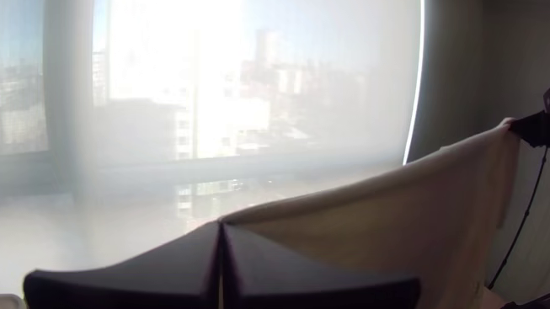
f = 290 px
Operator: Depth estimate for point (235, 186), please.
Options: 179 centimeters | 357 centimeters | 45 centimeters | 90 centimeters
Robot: 90 centimeters
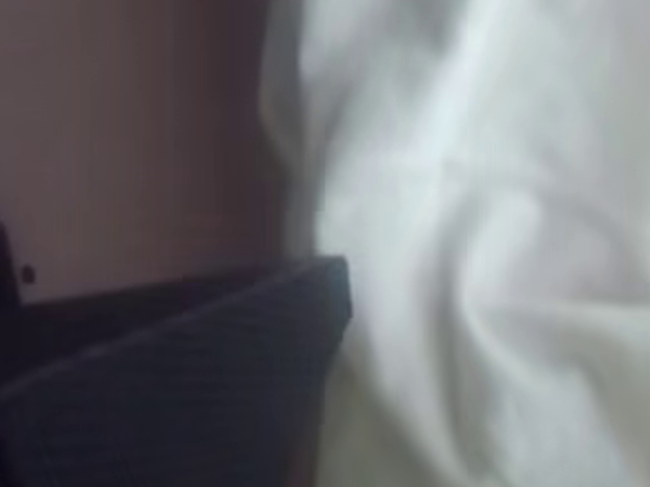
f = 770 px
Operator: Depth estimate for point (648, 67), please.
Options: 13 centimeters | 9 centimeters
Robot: 13 centimeters
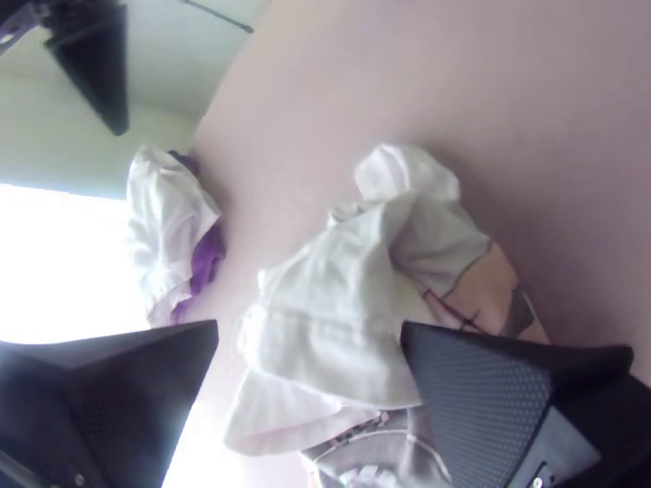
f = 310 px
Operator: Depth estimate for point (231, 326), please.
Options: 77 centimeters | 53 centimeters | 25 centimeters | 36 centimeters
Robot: 36 centimeters
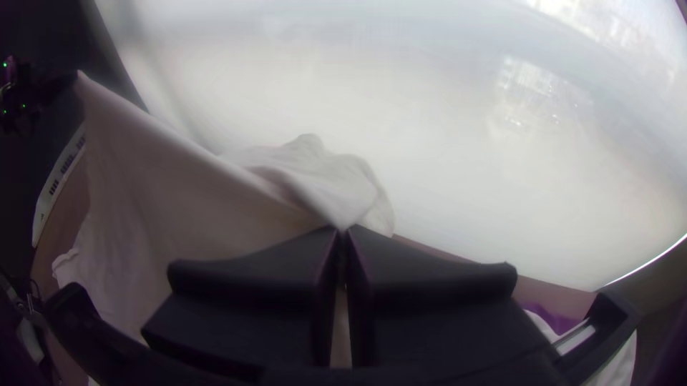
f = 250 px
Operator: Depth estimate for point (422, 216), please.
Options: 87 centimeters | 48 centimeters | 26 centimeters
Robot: 26 centimeters
